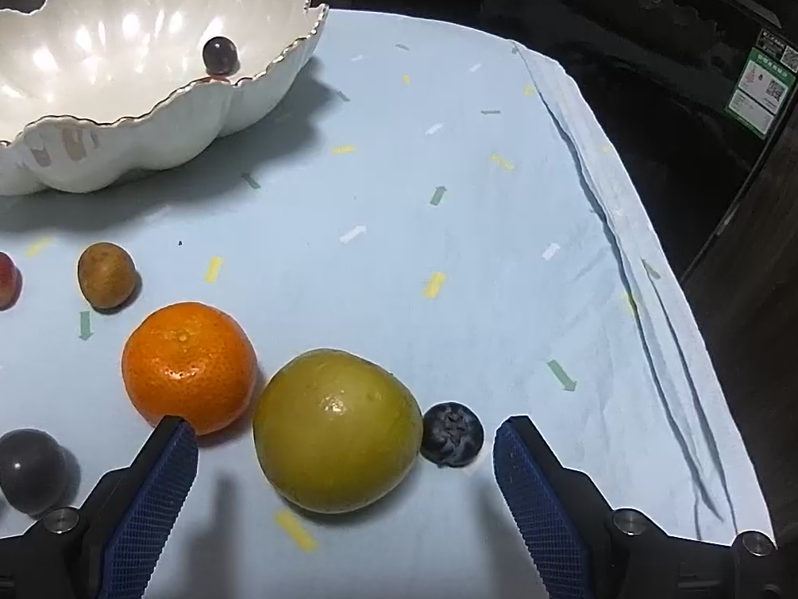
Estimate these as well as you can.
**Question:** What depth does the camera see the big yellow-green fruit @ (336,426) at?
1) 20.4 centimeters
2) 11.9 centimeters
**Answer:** 2)

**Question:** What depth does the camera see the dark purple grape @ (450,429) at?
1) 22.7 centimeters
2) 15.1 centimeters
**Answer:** 2)

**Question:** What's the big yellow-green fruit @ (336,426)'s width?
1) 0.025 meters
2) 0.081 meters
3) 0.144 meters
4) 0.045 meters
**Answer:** 4)

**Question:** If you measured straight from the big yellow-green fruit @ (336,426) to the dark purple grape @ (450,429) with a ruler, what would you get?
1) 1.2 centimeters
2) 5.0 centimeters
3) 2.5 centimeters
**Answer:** 2)

